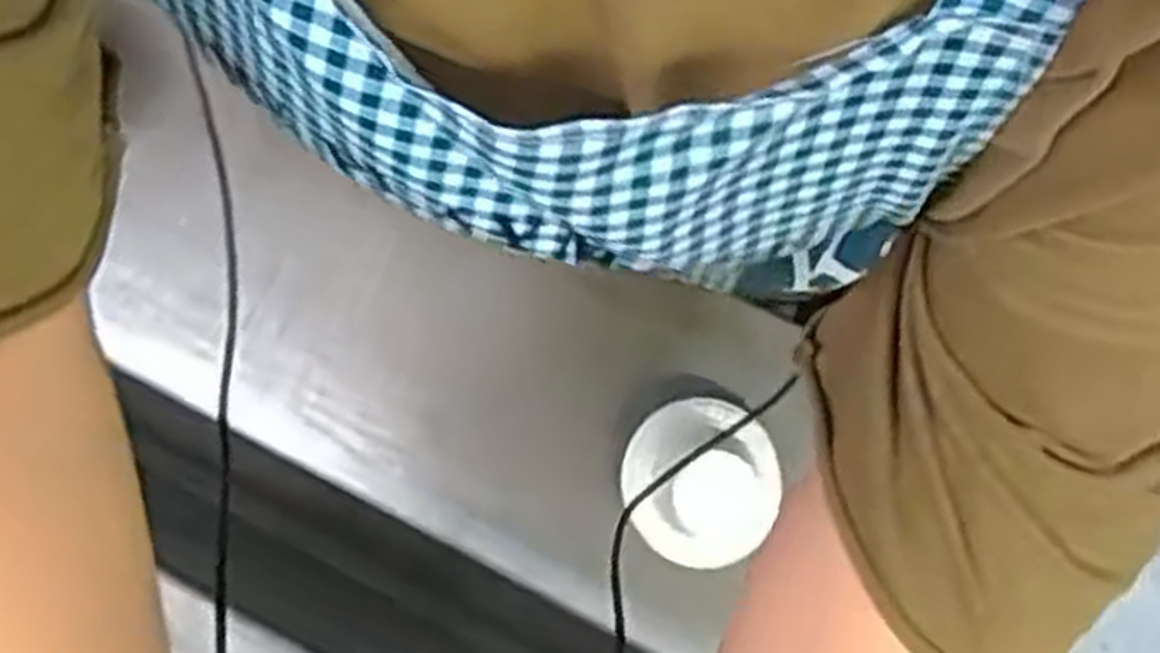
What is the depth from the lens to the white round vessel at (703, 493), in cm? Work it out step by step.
Opposite edges: (700, 394), (700, 570)
Actual span parallel to the image plane ≈ 10.8 cm
Span in pixels = 570 - 394 = 176 px
Focal length ≈ 1200 px
Distance = focal length × actual span / span in pixels = 1200 × 10.8 / 176 = 73.6 cm
